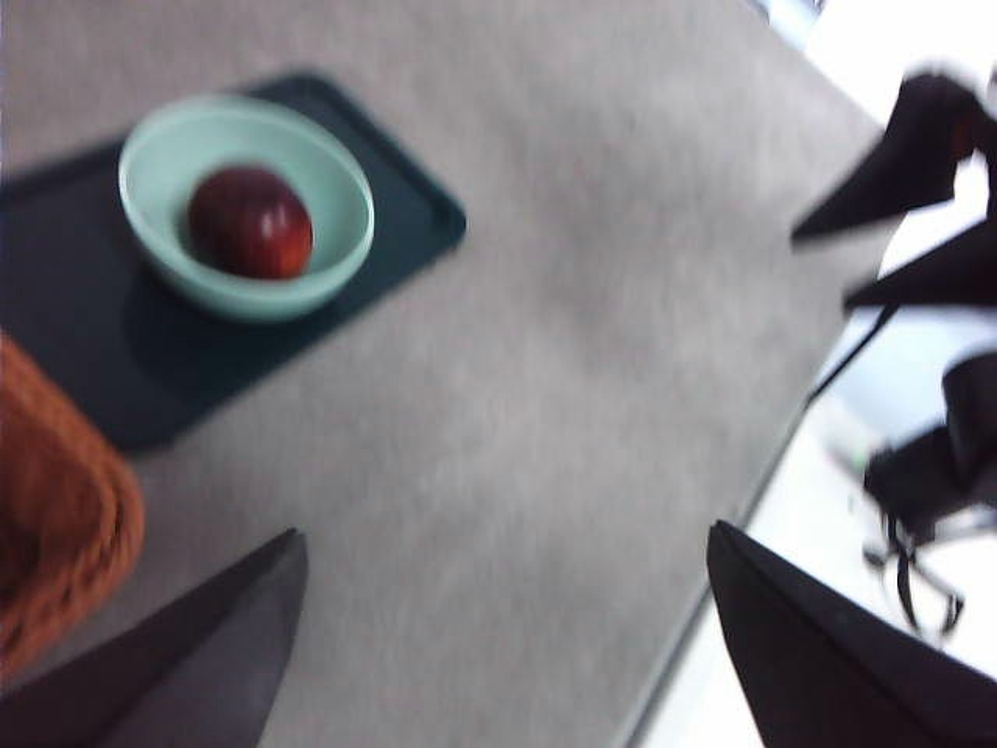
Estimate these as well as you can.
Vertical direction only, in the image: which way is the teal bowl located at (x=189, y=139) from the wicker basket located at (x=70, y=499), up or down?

Up.

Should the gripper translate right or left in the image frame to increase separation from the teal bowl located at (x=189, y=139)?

Right.

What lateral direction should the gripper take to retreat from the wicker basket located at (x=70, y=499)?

Right.

